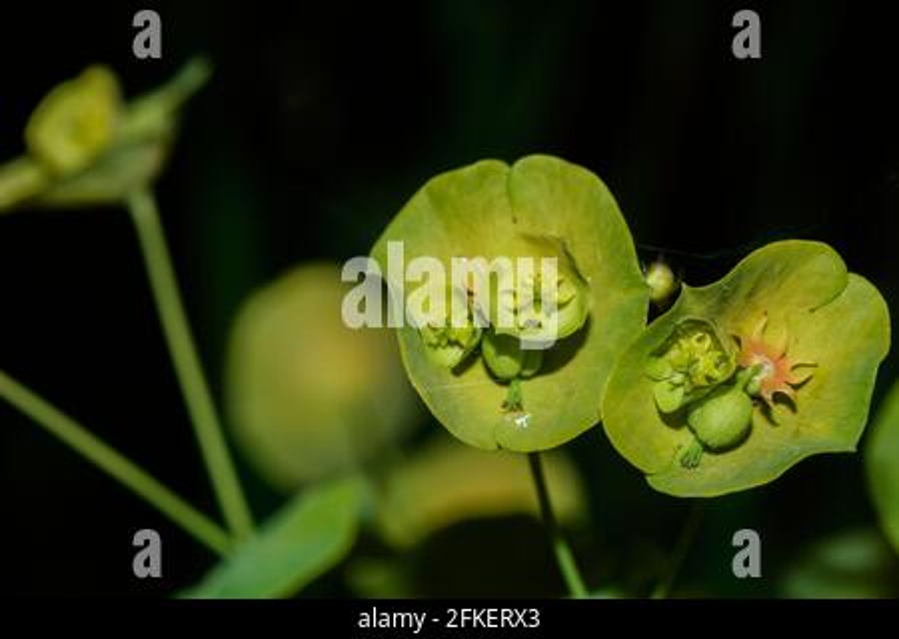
**Question:** In terms of distance from the camera, by what margin does the spot at pixel x=492, y=530 exceed the small round seed capsule at x=722, y=418 in cm? Tell me briefly.
**Answer:** Just about 3.0 cm.

**Question:** Would you say the spot at pixel x=866, y=346 is behind the green stem at x=188, y=362, depth-wise, from the camera's view?
**Answer:** No

**Question:** depth from camera for the paired bract lobe at x=528, y=314
(Unit: cm) Tell me briefly.
**Answer:** The depth is 11.8 cm.

**Question:** how much deeper in the frame is the spot at pixel x=194, y=492 than the spot at pixel x=434, y=204
(Unit: cm) Tell me briefly.
**Answer:** My estimate is 9.0 cm.

**Question:** Please estimate how far the small round seed capsule at x=722, y=418 lies from the paired bract lobe at x=528, y=314. (Unit: cm) Tell me briefly.
**Answer:** Best guess: 1.2 cm.

